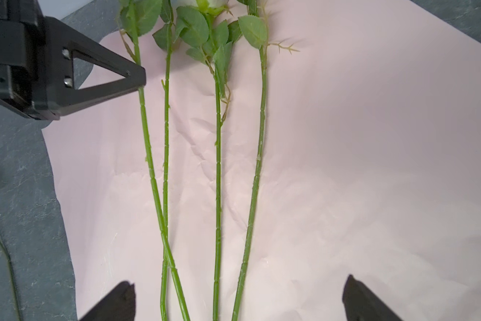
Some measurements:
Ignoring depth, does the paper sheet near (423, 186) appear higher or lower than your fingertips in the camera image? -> Higher.
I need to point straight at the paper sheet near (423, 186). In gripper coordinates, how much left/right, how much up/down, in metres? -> 0.153 metres right, then 0.025 metres down.
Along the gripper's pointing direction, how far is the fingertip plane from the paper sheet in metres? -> 0.106 metres.
